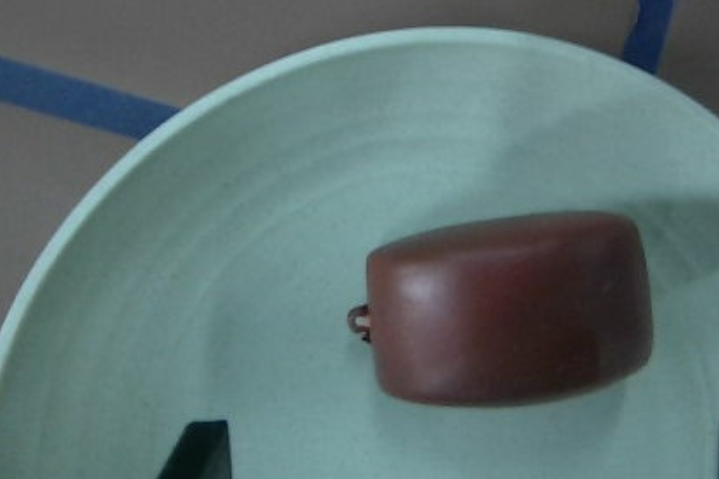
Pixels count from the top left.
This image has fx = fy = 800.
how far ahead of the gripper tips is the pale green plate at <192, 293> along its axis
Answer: 21 millimeters.
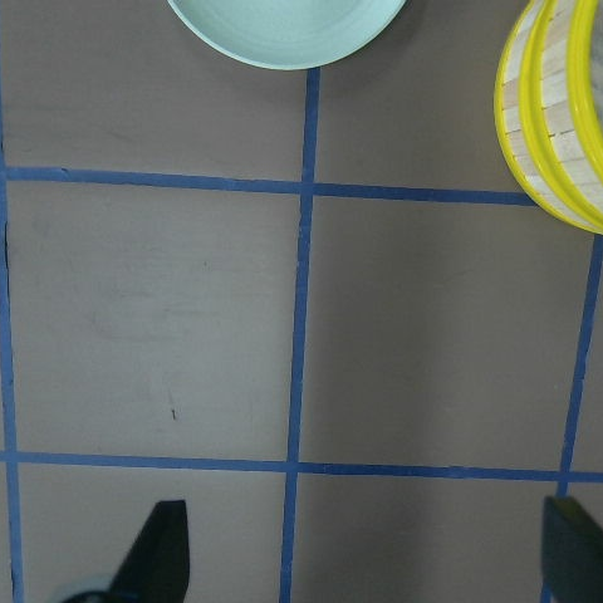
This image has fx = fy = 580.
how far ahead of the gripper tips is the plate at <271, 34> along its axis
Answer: 294 millimeters.
